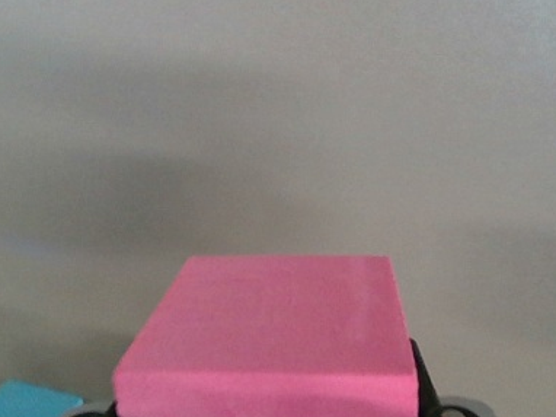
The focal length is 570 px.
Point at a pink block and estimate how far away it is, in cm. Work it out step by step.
Pixel: (267, 381)
Opposite edges: (114, 380), (415, 380)
Size in the image = 415 − 114 = 301 px
True size ≈ 5.8 cm
Distance from the camera = focal length × true size ÷ size in the image = 570 × 5.8 ÷ 301 = 11.0 cm
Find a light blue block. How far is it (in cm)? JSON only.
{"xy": [21, 410], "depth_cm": 38.9}
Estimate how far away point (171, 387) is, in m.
0.11
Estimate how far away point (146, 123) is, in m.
0.37
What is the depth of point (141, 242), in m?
0.39
